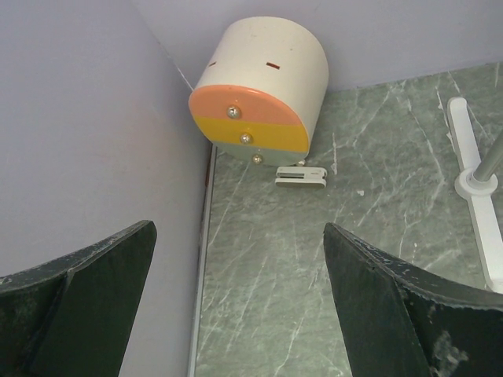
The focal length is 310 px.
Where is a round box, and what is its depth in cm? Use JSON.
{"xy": [255, 101], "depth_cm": 48.8}
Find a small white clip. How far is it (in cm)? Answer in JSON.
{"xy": [291, 176], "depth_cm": 64.2}
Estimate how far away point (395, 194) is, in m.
0.59
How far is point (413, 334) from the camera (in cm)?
7.6
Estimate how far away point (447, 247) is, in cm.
52.2
